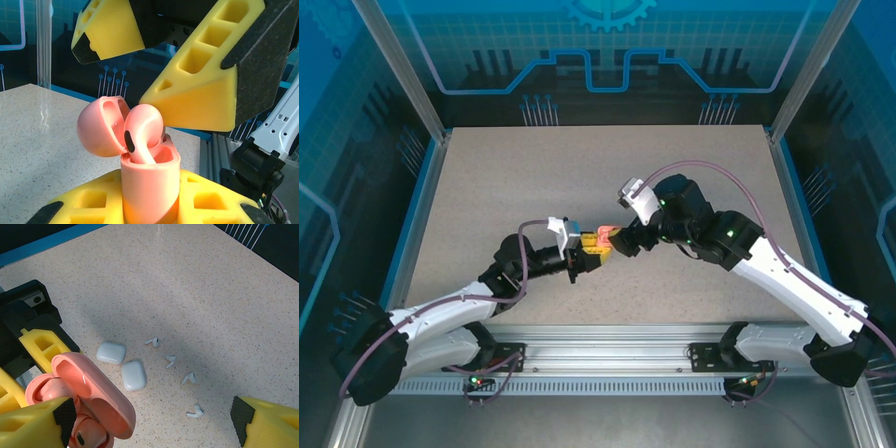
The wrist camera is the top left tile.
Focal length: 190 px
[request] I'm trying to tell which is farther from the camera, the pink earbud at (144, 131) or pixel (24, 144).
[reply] Pixel (24, 144).
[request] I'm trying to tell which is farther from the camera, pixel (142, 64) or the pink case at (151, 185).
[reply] Pixel (142, 64).
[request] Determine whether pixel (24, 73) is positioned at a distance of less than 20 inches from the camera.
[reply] No.
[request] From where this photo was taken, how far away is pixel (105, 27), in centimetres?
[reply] 13.9 centimetres.
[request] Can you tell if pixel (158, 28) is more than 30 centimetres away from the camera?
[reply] No.
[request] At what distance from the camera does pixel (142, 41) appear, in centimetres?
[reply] 16.5 centimetres.
